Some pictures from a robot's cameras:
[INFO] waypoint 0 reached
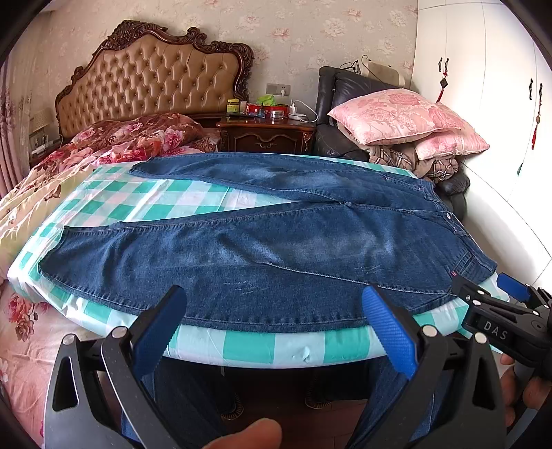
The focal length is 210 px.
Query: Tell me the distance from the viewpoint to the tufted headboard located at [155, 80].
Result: 1199 millimeters
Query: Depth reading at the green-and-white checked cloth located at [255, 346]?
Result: 171 millimeters
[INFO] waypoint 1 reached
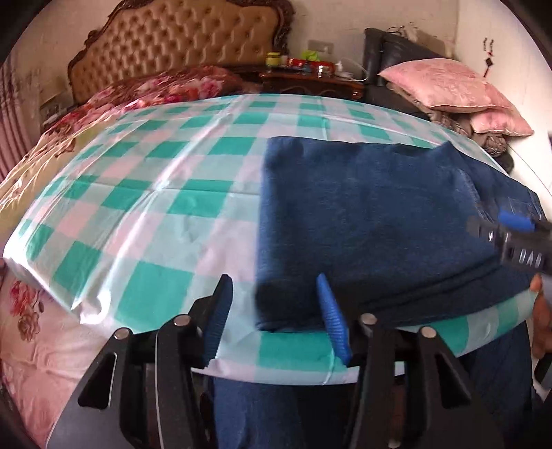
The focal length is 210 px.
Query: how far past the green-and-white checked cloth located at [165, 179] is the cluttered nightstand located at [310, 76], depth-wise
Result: 713 millimeters
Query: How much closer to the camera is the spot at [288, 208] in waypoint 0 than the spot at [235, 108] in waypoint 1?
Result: 99 millimeters
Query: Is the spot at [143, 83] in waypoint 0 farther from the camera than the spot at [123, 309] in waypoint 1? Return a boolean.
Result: True
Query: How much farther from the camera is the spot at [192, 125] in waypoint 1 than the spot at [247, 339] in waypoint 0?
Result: 195 millimeters
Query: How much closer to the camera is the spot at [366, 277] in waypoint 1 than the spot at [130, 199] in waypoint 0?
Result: 208 millimeters
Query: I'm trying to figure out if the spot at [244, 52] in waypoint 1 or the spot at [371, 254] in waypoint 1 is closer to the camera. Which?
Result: The spot at [371, 254] in waypoint 1
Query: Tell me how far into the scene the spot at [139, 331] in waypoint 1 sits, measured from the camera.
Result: 120 millimeters
